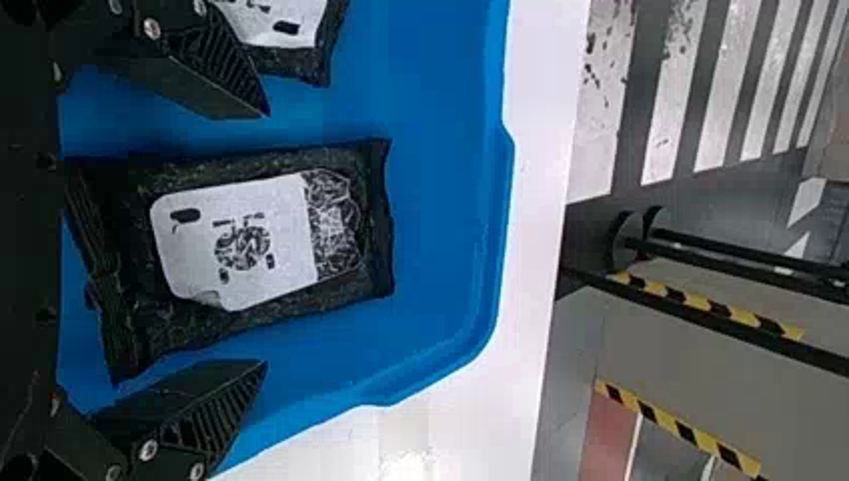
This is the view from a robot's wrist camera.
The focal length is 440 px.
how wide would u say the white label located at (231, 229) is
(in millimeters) 63 mm
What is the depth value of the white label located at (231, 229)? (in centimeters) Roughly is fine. 18 cm
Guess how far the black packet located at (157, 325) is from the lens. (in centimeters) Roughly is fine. 17 cm
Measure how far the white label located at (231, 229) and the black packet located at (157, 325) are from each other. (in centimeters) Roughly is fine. 5 cm
